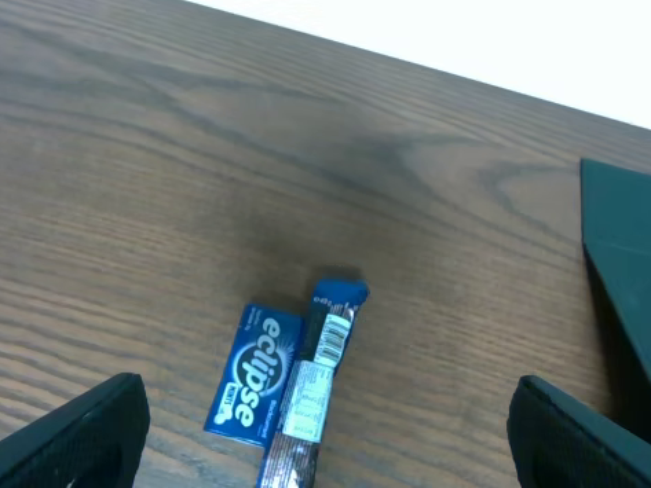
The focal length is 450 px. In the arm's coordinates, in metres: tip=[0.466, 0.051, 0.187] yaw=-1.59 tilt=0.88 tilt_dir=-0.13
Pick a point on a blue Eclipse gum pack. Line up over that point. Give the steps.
Blue Eclipse gum pack: pixel (244, 411)
Spot straight below the gripper: (283, 422)
Gap right in the image ≈ -0.022 m
Gap up in the image ≈ 0.006 m
Image right, in the arm's axes = (cos(yaw), sin(yaw)) = (cos(-1.59), sin(-1.59)) = (-0.019, -1.000)
Image up, in the arm's axes = (-sin(yaw), cos(yaw)) = (1.000, -0.019)
Move = gap right × image right + gap up × image up = -0.022 × (-0.019, -1.000) + 0.006 × (1.000, -0.019) = (0.006, 0.022) m
New position = tip + move = (0.466, 0.051) + (0.006, 0.022) = (0.472, 0.073) m
Distance to move = √(0.006² + 0.022²) = 0.023 m
Lined up to begin with (within 0.02 m)? 0.023 ≥ 0.02, so no
